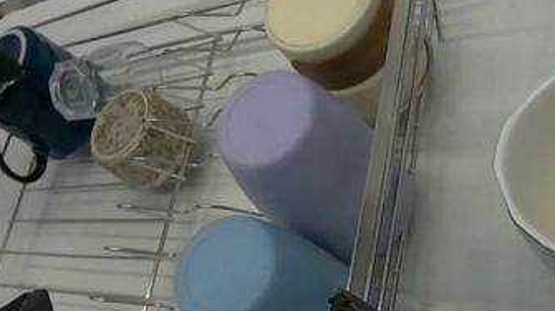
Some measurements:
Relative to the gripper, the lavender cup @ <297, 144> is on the right.
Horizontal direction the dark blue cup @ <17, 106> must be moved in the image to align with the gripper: right.
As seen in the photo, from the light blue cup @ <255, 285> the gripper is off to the left.
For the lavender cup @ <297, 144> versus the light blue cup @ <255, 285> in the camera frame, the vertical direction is up.
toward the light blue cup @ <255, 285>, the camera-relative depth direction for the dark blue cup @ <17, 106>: closer
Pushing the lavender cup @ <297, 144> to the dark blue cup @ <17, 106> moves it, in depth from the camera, farther
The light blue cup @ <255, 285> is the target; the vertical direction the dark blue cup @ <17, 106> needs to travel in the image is down.
